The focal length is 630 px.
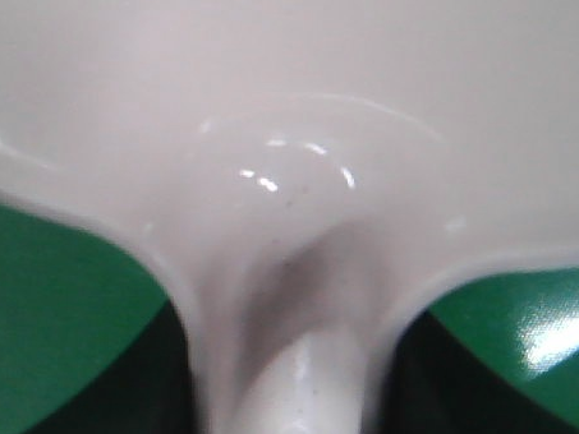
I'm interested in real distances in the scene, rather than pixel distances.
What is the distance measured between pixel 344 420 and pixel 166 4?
7.4cm

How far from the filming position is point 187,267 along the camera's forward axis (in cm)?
11.2

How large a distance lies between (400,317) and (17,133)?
73 millimetres

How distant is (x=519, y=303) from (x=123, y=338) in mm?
131

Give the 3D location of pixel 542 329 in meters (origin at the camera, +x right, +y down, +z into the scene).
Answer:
(0.072, 0.032, 0.185)

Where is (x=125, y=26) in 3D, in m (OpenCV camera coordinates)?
(-0.029, -0.034, 0.109)

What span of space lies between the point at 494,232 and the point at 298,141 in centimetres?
3.8

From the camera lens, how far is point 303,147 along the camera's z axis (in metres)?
0.11

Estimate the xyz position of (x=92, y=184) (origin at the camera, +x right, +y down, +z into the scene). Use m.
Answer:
(-0.036, -0.006, 0.115)

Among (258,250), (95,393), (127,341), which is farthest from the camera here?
(127,341)

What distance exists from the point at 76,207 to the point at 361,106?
2.37 inches

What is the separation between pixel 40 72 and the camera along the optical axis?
0.11 metres

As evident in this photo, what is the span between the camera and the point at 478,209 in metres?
0.11

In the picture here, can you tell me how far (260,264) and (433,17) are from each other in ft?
0.17

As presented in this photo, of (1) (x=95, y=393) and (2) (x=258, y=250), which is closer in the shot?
(1) (x=95, y=393)

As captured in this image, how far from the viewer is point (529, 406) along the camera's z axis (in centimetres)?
7.5

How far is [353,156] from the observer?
4.27 inches

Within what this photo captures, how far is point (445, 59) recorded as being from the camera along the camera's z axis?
4.24 inches

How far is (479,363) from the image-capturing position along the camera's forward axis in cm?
8.6

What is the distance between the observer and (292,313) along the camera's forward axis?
101 mm

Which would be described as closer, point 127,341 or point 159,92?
point 159,92

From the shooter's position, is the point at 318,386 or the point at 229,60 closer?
the point at 318,386

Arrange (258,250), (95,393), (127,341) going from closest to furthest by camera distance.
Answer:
(95,393)
(258,250)
(127,341)
